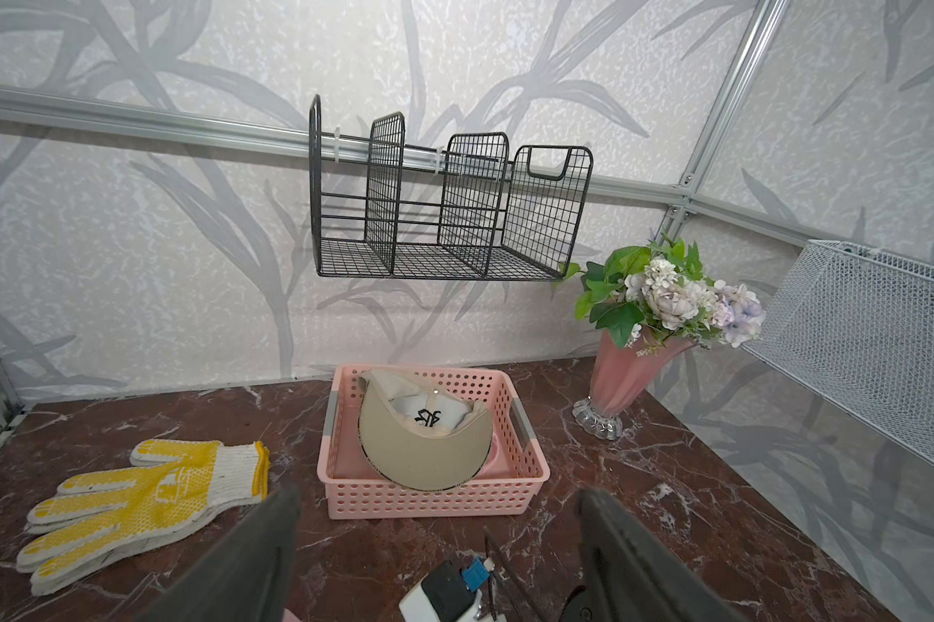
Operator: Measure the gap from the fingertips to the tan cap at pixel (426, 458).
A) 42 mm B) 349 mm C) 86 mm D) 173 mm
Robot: B
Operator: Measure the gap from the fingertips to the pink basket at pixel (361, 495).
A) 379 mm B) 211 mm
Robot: A
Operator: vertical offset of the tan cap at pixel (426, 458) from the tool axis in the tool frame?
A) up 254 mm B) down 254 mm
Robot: B
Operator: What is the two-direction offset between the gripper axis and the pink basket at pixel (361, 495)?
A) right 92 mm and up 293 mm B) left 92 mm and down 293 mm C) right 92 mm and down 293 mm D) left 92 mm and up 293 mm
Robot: B
